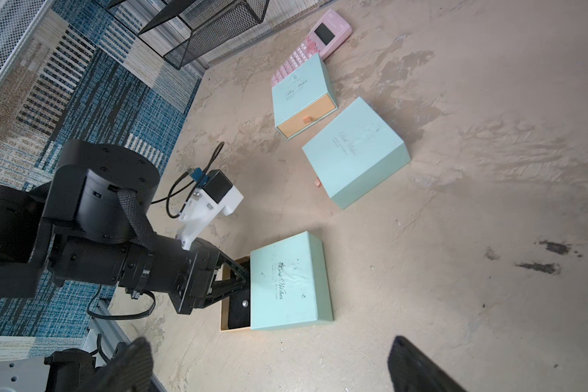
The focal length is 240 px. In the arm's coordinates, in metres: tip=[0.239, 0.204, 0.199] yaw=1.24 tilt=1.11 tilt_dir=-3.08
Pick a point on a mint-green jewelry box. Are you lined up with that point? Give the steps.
Mint-green jewelry box: at (289, 282)
Going straight down, the gripper lands at: (394, 360)
Error right in the picture ≈ -0.089 m
Error up in the picture ≈ 0.074 m
Picture right, in the arm's axes = (cos(yaw), sin(yaw)) = (cos(1.24), sin(1.24)) = (0.325, 0.946)
Picture up, in the arm's axes = (-sin(yaw), cos(yaw)) = (-0.946, 0.325)
Move = error right * picture right + error up * picture up = -0.089 * (0.325, 0.946) + 0.074 * (-0.946, 0.325) = (-0.099, -0.060) m
Target = tip + move = (0.239, 0.204) + (-0.099, -0.060) = (0.140, 0.144) m
Length of the move = sqrt((-0.099)^2 + (-0.060)^2) = 0.116 m
Lined up (within 0.02 m)? 0.116 >= 0.02, so no
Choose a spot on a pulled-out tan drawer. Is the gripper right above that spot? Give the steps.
Pulled-out tan drawer: at (222, 312)
Going straight down, the gripper lands at: (394, 360)
Error right in the picture ≈ -0.208 m
Error up in the picture ≈ 0.054 m
Picture right, in the arm's axes = (cos(yaw), sin(yaw)) = (cos(1.24), sin(1.24)) = (0.325, 0.946)
Picture up, in the arm's axes = (-sin(yaw), cos(yaw)) = (-0.946, 0.325)
Move = error right * picture right + error up * picture up = -0.208 * (0.325, 0.946) + 0.054 * (-0.946, 0.325) = (-0.119, -0.179) m
Target = tip + move = (0.239, 0.204) + (-0.119, -0.179) = (0.120, 0.025) m
Length of the move = sqrt((-0.119)^2 + (-0.179)^2) = 0.215 m
Lined up (within 0.02 m)? 0.215 >= 0.02, so no
